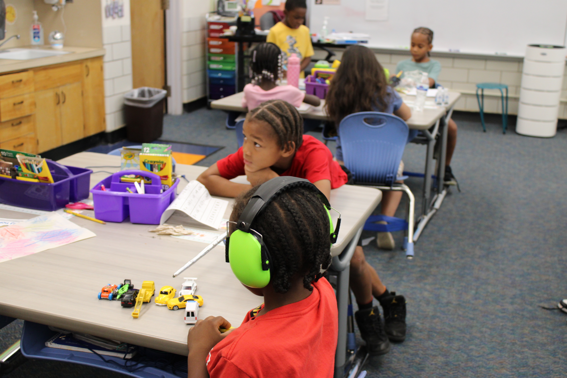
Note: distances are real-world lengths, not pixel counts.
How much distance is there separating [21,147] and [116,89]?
3.80ft

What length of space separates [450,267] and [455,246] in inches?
10.8

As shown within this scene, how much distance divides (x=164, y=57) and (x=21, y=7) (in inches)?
62.8

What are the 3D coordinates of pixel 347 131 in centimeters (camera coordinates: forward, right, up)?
(263, 32, 29)

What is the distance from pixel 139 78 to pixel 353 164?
11.0 ft

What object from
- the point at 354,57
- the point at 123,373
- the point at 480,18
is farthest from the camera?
the point at 480,18

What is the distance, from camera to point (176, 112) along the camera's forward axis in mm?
5777

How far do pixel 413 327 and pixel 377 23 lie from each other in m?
4.48

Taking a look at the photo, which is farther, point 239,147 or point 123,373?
point 239,147

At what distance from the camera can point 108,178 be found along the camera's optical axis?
5.50 ft

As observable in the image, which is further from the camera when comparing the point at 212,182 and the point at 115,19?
the point at 115,19

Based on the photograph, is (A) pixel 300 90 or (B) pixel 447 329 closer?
(B) pixel 447 329

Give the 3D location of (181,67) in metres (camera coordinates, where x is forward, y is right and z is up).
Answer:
(5.64, -1.12, 1.33)

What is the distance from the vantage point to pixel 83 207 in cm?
162

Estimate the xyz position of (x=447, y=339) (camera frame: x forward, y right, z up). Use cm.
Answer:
(207, 66, -60)

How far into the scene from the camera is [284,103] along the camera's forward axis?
5.28 feet

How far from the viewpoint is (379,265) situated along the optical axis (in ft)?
8.73

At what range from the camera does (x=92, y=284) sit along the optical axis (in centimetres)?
120

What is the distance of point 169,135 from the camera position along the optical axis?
16.5ft

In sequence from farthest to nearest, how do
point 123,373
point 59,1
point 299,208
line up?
point 59,1 → point 123,373 → point 299,208

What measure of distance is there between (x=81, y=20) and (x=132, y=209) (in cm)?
344

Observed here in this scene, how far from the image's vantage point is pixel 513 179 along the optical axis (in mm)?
3977

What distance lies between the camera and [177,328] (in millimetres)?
1058
